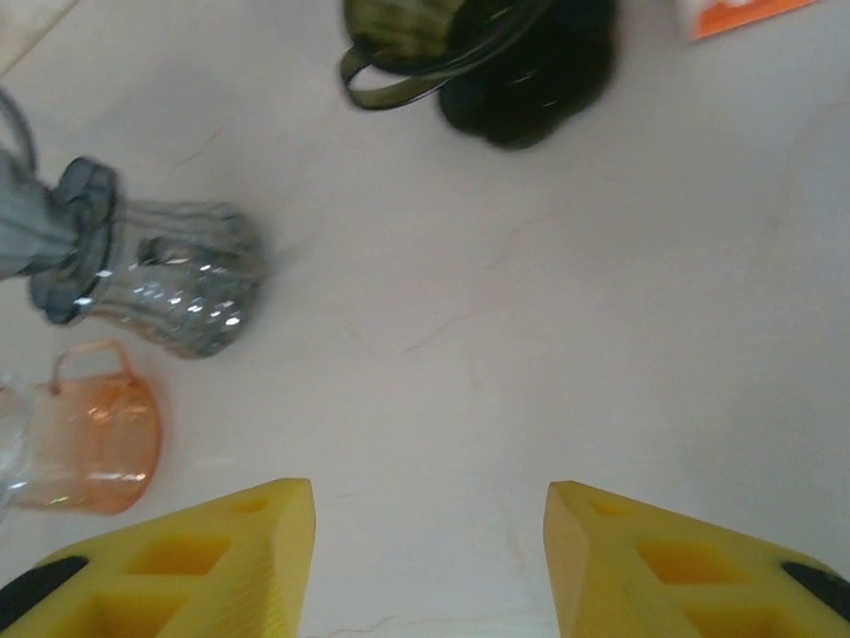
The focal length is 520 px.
Right now, the orange-tinted cup located at (86,441) is 34 cm from the gripper tips.
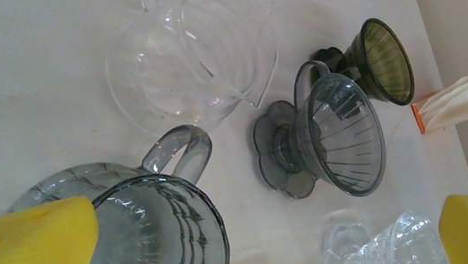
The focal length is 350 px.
Right now, the handle located at (190,164) is 10 cm from the gripper tips.
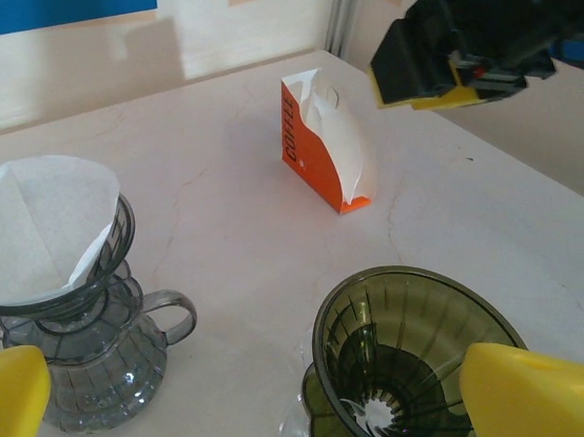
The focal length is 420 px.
Right now, the orange filter box located at (327,149) is 40 cm from the gripper tips.
